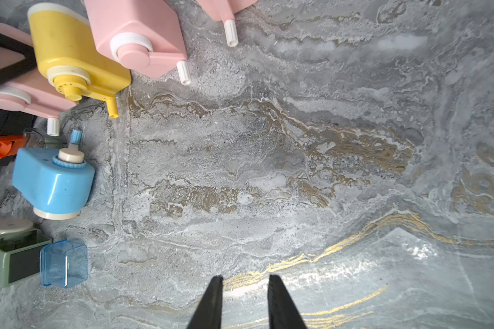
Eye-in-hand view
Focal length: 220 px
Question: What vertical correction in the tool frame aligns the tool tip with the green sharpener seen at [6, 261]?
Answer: 5.9 inches down

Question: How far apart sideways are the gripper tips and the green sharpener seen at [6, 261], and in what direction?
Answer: 12.9 inches left

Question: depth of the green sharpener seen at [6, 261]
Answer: 11.4 inches

